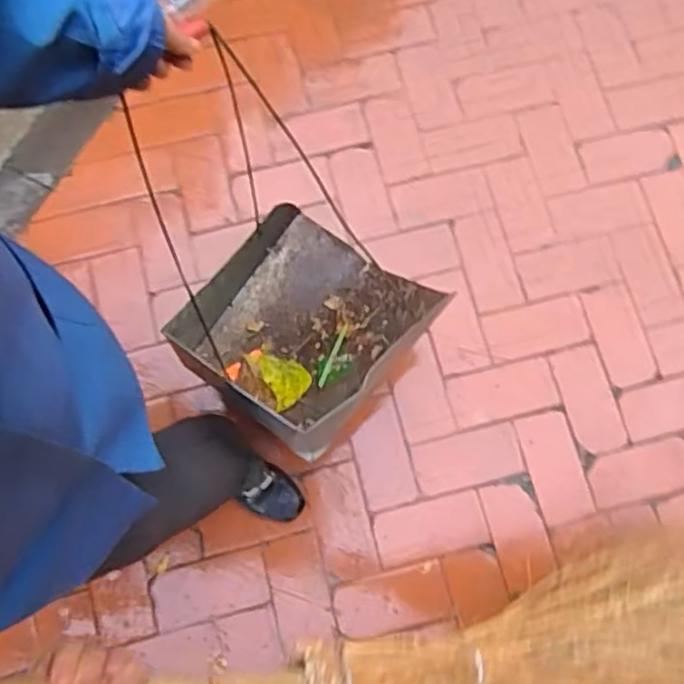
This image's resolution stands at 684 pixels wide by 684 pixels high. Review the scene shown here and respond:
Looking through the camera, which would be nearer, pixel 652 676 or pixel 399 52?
pixel 652 676

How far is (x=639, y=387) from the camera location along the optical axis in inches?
49.35

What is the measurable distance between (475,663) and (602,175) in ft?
3.293

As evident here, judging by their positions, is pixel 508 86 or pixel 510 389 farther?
pixel 508 86

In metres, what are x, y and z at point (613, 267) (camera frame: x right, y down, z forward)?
(0.501, -0.137, 1.310)

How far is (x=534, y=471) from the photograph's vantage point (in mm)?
1221

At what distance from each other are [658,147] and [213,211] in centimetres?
85.9

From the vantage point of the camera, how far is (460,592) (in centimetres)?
116.5

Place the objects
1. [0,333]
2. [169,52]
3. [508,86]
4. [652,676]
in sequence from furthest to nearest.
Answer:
[508,86] > [652,676] > [169,52] > [0,333]

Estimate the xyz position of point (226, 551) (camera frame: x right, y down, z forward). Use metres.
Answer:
(-0.195, 0.352, 1.196)

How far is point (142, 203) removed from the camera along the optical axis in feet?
4.347

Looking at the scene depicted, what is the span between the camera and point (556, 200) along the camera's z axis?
52.71 inches

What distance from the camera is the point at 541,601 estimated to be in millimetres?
808

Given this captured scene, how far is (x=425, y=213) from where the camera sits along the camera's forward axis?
1.336 m

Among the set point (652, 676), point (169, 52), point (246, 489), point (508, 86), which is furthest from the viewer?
point (508, 86)

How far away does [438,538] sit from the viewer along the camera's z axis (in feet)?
3.935

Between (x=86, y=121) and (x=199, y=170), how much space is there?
0.730 feet

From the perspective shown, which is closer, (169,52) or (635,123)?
(169,52)

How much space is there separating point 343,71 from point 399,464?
0.769m

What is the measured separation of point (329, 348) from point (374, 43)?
2.304 feet

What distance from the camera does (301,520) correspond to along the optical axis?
1215 mm

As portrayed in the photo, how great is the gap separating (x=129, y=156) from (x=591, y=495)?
1.030 metres

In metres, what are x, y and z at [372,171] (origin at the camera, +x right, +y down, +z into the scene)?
(0.059, -0.325, 1.352)
